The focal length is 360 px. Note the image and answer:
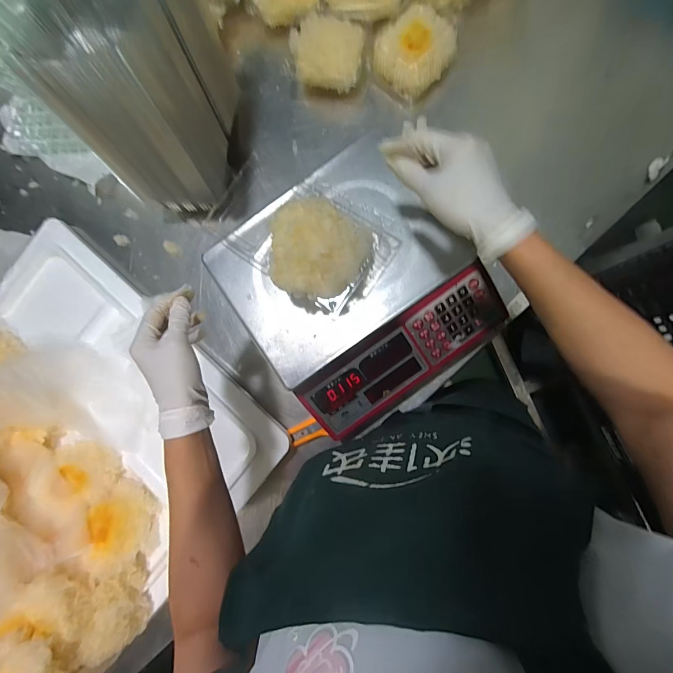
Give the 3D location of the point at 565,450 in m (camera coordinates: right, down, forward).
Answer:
(0.665, 0.332, 1.033)

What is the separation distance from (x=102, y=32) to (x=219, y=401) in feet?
1.538

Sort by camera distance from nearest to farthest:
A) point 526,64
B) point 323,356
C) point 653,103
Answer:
point 323,356 → point 653,103 → point 526,64

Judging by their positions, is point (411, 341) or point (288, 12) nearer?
point (411, 341)

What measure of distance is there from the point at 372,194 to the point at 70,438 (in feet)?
1.982

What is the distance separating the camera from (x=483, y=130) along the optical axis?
56.0 centimetres

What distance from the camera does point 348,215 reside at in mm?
452

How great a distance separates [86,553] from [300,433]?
33.6 cm

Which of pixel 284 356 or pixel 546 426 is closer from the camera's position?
pixel 284 356

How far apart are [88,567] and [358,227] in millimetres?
586

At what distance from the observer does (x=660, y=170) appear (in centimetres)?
50.5

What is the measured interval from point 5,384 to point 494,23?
95.4 cm

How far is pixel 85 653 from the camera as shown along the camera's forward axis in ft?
1.503

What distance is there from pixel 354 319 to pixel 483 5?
566 mm

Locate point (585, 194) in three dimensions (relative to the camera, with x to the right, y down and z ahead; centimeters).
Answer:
(36.7, -21.0, 52.5)

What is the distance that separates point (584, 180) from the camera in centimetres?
52.6

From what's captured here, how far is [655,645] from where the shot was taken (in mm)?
153

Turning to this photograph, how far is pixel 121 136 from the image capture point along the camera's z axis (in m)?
0.438

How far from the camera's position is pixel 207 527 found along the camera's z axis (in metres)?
0.345

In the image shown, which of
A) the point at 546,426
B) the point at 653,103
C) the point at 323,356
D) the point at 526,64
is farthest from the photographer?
the point at 546,426

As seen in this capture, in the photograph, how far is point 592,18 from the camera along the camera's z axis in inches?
22.27

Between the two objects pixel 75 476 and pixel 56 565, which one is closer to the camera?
pixel 56 565

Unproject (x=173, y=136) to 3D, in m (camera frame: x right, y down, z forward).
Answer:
(-0.198, -0.244, 0.434)
